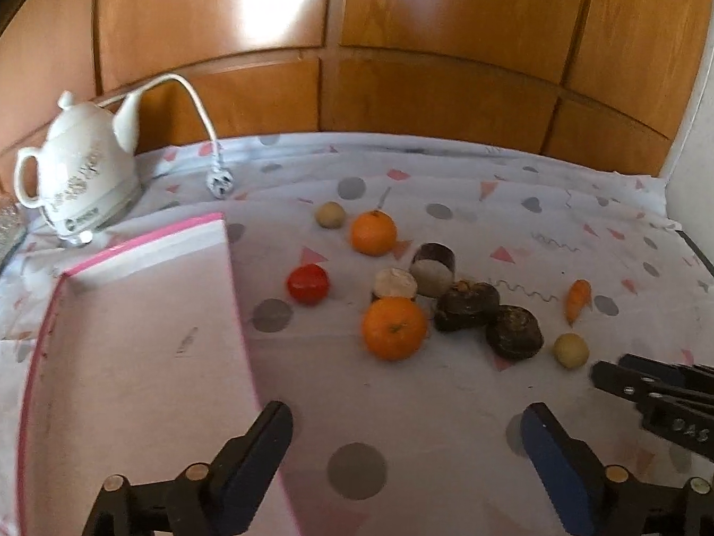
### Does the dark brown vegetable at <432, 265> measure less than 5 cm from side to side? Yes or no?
Yes

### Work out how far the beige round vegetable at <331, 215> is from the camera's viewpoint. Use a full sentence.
As far as I can tell, the beige round vegetable at <331, 215> is 28.3 cm from the camera.

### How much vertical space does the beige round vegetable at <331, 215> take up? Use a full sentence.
The beige round vegetable at <331, 215> stands 1.9 cm high.

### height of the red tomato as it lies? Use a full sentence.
The red tomato rises 2.0 cm from the table.

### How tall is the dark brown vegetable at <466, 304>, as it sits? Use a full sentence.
The dark brown vegetable at <466, 304> stands 2.8 cm high.

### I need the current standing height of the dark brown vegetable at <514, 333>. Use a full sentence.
As it sits, the dark brown vegetable at <514, 333> is 1.9 cm tall.

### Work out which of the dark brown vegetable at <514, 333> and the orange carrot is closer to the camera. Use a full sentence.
Between the orange carrot and the dark brown vegetable at <514, 333>, the nearer to the camera turns out to be the dark brown vegetable.

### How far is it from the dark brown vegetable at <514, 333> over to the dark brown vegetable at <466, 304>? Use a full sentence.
The direct distance between the dark brown vegetable at <514, 333> and the dark brown vegetable at <466, 304> works out to 3.8 cm.

